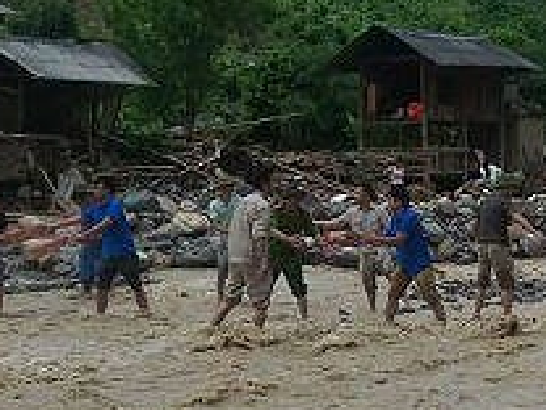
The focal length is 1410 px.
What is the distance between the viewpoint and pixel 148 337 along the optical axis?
16.5 metres

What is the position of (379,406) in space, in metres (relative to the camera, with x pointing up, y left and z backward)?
(-1.76, -0.93, -12.30)

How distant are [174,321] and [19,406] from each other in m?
5.60

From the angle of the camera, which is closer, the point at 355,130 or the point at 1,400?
the point at 1,400

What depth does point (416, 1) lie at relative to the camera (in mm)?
75374

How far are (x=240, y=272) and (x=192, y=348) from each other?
1012 mm

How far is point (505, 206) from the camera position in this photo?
16656 mm

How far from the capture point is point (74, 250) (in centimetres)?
2518

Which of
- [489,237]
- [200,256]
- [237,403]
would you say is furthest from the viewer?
[200,256]

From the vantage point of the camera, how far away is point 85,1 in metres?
59.6

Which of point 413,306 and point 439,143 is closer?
point 413,306

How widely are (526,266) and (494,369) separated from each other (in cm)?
1483

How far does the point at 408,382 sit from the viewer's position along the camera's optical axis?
44.3ft

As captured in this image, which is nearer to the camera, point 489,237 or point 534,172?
point 489,237

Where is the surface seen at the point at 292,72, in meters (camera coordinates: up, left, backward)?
(4.44, -0.68, -47.33)

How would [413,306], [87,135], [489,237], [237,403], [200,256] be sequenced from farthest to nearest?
[87,135], [200,256], [413,306], [489,237], [237,403]

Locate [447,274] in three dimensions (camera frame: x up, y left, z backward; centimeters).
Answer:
(-128, -322, -2577)

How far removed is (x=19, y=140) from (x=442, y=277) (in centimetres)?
1284

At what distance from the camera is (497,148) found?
46208 mm

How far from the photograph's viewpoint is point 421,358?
14789 millimetres

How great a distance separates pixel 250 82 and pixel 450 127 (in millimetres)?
7629

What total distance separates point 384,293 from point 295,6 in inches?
1712

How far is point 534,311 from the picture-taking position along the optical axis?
1986 centimetres
